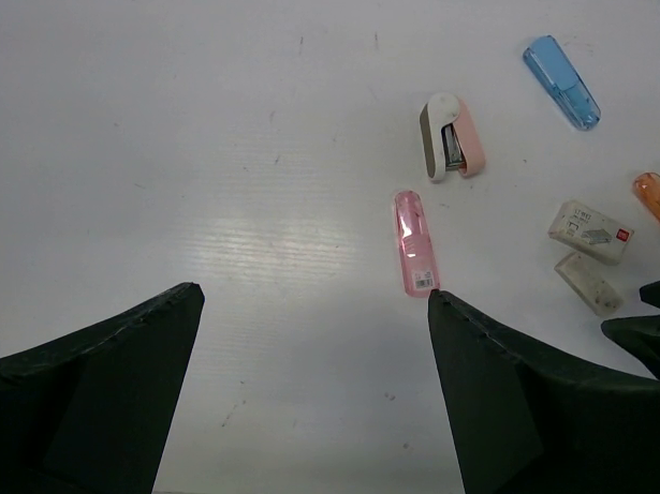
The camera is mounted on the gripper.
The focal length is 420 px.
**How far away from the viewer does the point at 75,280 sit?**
Approximately 13.4 in.

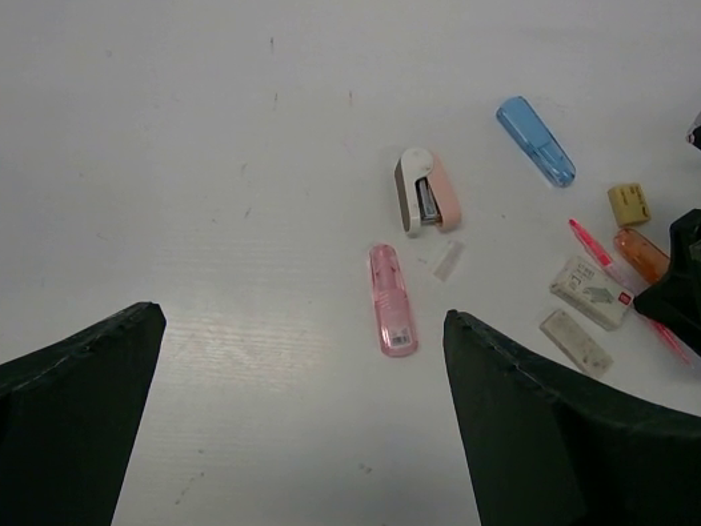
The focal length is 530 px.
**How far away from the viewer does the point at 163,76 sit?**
Approximately 17.2 in.

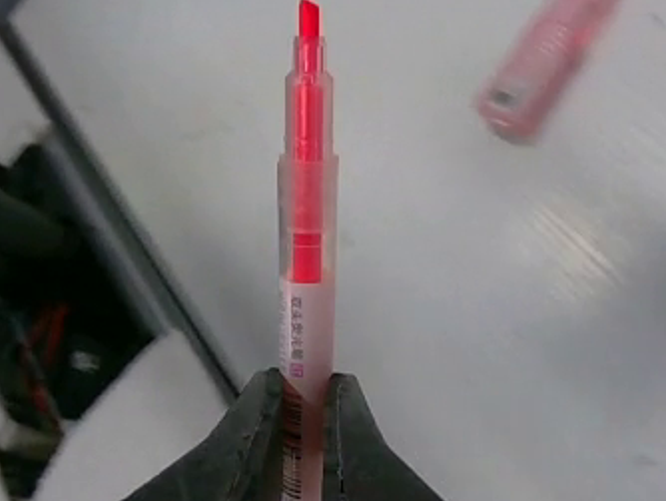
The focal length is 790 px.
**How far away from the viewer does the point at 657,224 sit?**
Approximately 11.5 in.

